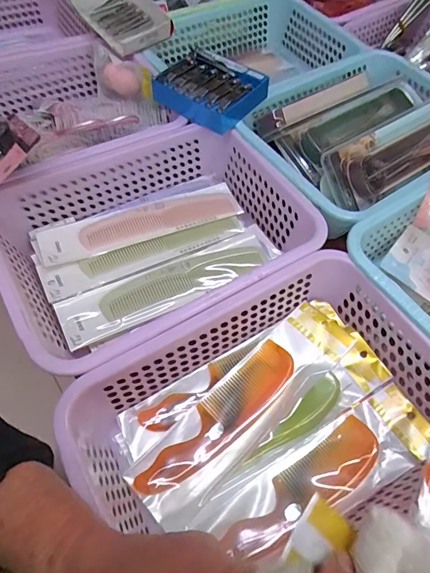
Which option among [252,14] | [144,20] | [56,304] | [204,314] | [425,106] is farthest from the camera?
[252,14]

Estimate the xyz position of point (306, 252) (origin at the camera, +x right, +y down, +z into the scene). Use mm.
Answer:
(99, -37, 424)

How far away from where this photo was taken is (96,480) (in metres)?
0.307

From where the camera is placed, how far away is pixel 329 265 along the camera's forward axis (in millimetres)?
429

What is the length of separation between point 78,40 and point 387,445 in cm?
71.2

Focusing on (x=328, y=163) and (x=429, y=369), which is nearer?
(x=429, y=369)

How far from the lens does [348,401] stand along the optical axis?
416 millimetres

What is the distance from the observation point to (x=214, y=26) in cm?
71.0

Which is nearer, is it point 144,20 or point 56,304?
point 56,304

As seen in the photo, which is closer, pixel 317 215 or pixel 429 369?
pixel 429 369

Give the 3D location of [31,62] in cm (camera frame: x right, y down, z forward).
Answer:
(-28.1, -34.4, 59.9)

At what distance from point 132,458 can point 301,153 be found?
0.431 m

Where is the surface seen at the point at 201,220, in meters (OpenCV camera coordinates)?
(-0.018, -0.087, 0.515)

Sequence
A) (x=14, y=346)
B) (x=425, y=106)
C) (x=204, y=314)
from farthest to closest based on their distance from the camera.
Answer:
(x=14, y=346)
(x=425, y=106)
(x=204, y=314)

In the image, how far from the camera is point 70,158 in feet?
1.561

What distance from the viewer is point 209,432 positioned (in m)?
0.382

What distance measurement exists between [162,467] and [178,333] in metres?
0.126

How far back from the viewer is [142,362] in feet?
1.161

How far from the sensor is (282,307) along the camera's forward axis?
0.440 m

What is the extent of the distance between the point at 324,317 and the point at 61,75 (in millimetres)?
556

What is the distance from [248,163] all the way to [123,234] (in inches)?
7.44

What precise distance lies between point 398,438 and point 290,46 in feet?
2.428

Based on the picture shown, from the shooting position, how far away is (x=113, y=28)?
609 mm
